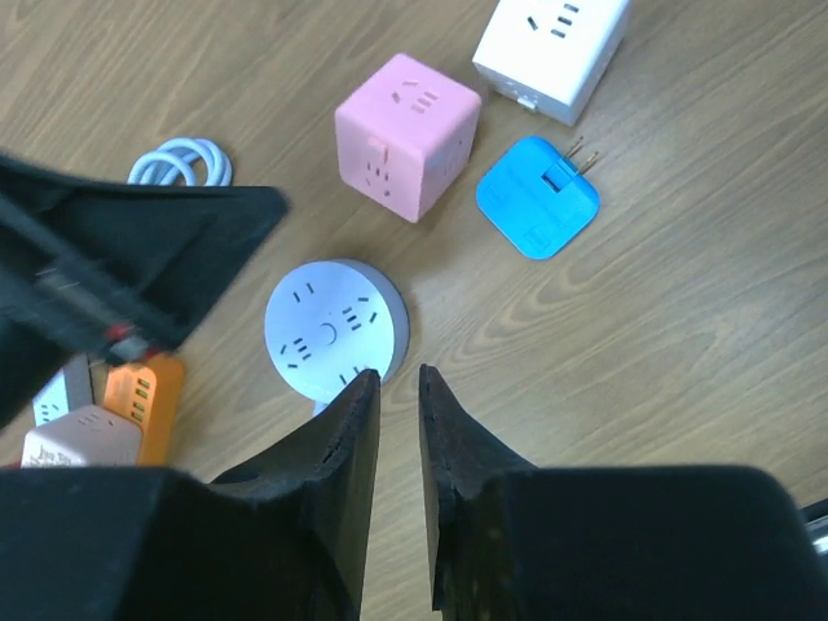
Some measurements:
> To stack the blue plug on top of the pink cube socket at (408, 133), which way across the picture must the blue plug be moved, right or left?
left
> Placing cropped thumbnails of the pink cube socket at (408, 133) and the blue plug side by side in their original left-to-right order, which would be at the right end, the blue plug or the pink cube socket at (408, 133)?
the blue plug
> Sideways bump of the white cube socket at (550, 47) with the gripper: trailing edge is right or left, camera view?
left
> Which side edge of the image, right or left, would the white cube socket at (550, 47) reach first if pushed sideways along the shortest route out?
right
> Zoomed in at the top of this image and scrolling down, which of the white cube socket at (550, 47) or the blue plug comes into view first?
the white cube socket
